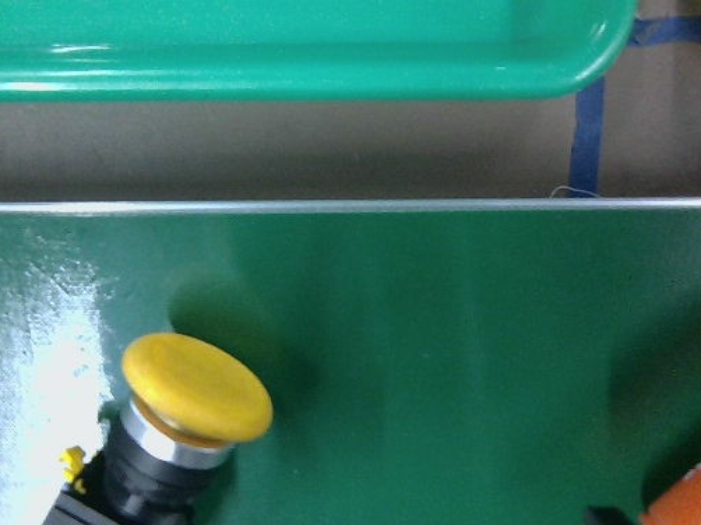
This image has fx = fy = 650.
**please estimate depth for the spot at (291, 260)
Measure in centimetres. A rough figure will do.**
The camera is 17 centimetres from the spot at (291, 260).

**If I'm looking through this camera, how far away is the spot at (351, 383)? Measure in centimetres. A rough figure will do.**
Approximately 17 centimetres.

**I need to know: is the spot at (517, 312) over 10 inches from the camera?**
No

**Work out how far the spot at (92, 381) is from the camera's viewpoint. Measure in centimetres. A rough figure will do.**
It's about 17 centimetres away.

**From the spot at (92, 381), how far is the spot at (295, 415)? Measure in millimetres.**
Close to 55 millimetres.

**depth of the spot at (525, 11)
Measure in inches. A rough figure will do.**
Its depth is about 9 inches.

